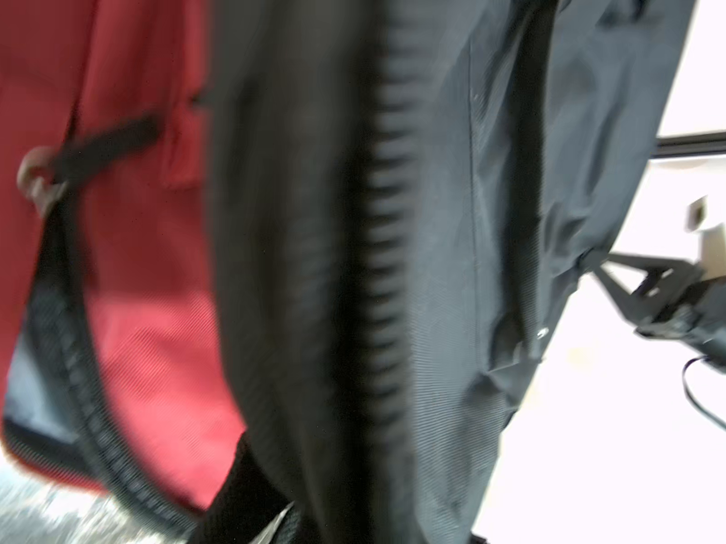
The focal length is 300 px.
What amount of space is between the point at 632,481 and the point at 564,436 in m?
0.117

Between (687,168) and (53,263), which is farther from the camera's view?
(687,168)

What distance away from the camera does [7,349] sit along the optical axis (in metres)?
0.091

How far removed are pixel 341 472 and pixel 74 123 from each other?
137 millimetres

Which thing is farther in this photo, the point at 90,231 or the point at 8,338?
the point at 90,231

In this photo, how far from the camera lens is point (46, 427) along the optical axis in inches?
4.23

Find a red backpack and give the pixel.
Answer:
(112,235)

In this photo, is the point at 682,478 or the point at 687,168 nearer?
the point at 682,478

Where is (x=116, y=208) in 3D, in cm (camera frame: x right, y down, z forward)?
(-9.8, -2.4, 11.9)

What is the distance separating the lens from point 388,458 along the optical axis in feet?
0.210

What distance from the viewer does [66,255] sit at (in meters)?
0.107

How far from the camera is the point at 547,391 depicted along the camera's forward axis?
692mm

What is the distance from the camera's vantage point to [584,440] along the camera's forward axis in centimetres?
63.9

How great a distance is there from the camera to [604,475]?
61.2 cm

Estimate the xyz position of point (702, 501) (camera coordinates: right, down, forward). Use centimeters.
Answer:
(58.3, 37.0, 53.6)

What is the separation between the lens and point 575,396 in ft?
2.175
